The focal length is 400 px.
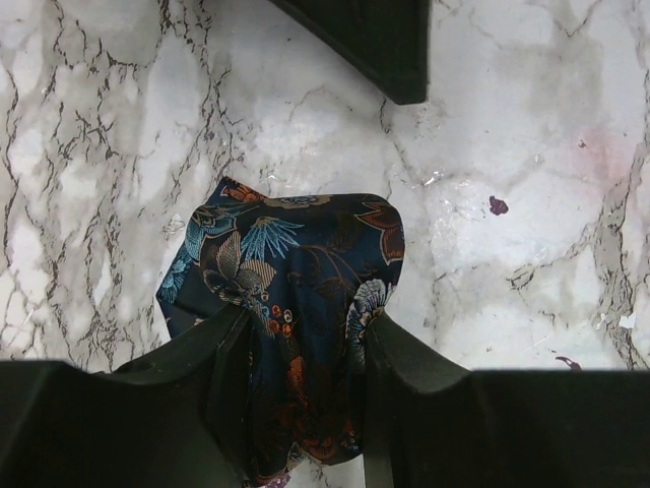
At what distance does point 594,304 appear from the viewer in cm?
17.3

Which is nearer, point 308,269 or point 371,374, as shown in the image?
point 371,374

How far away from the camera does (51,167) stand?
0.557ft

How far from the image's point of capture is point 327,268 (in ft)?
0.322

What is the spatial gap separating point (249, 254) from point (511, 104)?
0.147m

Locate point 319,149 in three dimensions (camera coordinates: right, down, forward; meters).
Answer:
(-0.004, -0.043, 0.175)

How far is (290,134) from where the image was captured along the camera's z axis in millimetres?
175

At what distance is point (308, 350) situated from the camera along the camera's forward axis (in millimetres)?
106

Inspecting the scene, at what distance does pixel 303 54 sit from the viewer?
0.178 meters

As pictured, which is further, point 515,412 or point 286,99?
point 286,99

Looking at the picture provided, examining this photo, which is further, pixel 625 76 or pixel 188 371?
pixel 625 76

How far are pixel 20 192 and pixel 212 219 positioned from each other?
11.5 cm

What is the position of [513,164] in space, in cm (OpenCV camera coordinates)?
(8.3, -3.8, 17.7)

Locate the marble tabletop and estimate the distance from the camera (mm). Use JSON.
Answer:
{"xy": [528, 153], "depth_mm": 178}

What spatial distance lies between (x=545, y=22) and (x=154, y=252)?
0.676ft

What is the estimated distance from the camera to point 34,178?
6.66 inches

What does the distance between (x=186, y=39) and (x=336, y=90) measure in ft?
0.234

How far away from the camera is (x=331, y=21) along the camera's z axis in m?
0.135
